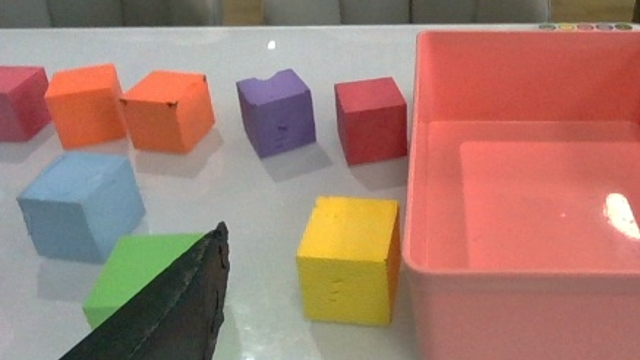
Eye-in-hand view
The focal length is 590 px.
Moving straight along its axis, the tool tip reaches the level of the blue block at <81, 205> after 10.0 inches.
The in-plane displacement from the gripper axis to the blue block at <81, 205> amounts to 9.5 inches to the left and 8.1 inches down.
